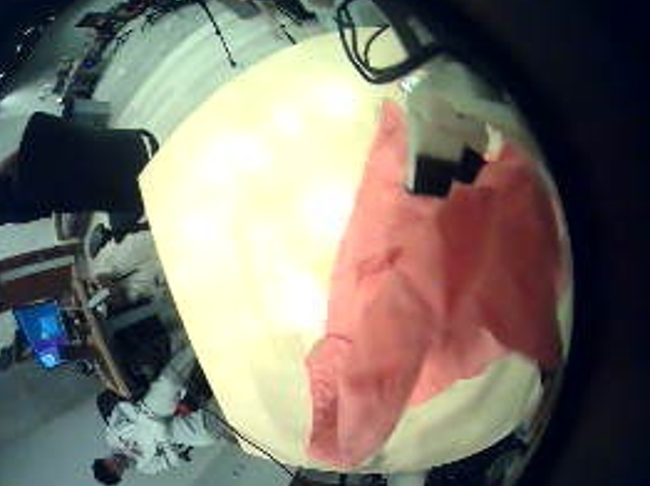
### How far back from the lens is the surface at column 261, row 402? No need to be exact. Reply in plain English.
The camera is 248 mm from the surface at column 261, row 402.

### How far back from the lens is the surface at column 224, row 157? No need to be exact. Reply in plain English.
The camera is 242 mm from the surface at column 224, row 157.

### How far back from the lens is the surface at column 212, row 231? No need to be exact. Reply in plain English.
The camera is 250 mm from the surface at column 212, row 231.

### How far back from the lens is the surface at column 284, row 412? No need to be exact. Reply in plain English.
The camera is 242 mm from the surface at column 284, row 412.

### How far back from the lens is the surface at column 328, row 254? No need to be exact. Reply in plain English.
The camera is 228 mm from the surface at column 328, row 254.

